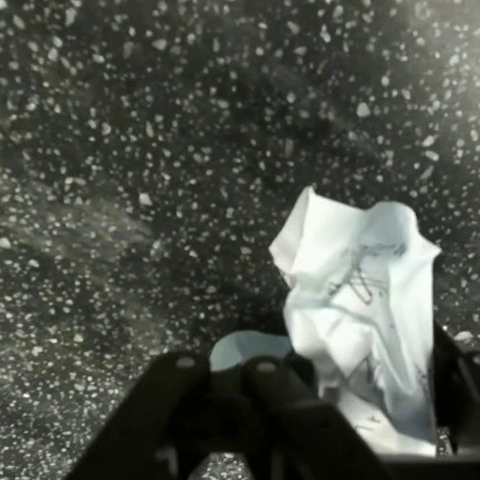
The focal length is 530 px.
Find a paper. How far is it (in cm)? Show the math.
Location: (340, 302)
Edge pixels: (285, 319), (431, 322)
Span in pixels = sqrt((431 - 285)^2 + (322 - 319)^2) = 146 px
Actual span ≈ 3.8 cm
Depth = focal length * actual span / span in pixels = 530 * 3.8 / 146 = 13.8 cm
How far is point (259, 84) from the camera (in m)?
0.137
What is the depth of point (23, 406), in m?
0.214
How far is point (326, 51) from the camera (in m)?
0.132
